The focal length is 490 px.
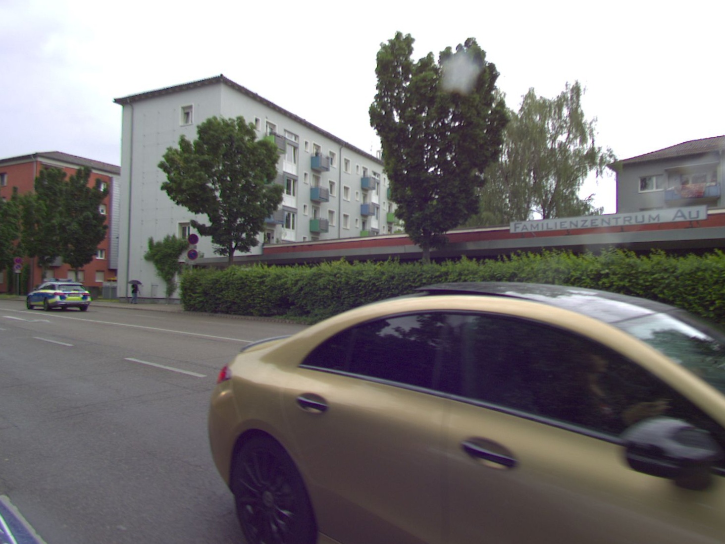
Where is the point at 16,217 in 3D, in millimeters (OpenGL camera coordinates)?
(-35783, 5495, -53192)

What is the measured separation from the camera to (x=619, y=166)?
4008cm

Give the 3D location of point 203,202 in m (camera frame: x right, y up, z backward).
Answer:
(-7.97, 3.38, -25.32)

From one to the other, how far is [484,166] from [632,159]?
33267mm

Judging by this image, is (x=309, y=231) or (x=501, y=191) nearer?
(x=501, y=191)

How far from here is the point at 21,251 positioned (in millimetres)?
53713

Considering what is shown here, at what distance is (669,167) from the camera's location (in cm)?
3998

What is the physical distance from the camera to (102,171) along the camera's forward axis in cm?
6291

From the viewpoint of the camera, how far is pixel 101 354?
10.6m

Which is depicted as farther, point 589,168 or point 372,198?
point 372,198

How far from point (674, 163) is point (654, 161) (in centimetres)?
159

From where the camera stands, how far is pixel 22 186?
190 ft

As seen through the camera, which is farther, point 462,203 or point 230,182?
point 230,182

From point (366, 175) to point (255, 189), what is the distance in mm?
29149

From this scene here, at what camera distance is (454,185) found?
661 inches

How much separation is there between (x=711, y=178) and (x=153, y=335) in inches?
1712

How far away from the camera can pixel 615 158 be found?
40.6 meters

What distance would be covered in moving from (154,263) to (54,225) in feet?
44.1

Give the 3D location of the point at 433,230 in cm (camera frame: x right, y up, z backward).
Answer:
(254, 146, -1756)

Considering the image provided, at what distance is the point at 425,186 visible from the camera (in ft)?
56.1

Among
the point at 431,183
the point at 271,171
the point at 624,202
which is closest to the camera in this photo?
the point at 431,183

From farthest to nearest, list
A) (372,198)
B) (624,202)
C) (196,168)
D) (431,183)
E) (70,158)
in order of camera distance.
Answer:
(70,158) > (372,198) > (624,202) > (196,168) > (431,183)

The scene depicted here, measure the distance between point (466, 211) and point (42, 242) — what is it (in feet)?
133
